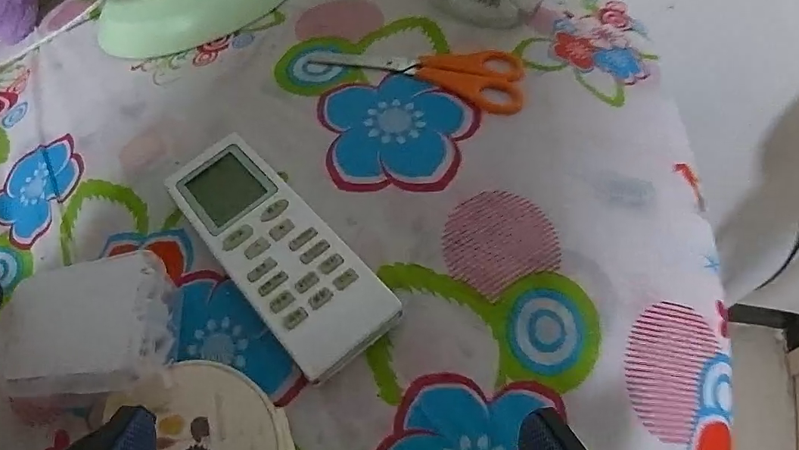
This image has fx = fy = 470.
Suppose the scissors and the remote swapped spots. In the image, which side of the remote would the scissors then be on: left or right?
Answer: left
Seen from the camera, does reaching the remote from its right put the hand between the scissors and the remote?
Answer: yes
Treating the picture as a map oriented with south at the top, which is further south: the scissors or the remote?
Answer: the scissors
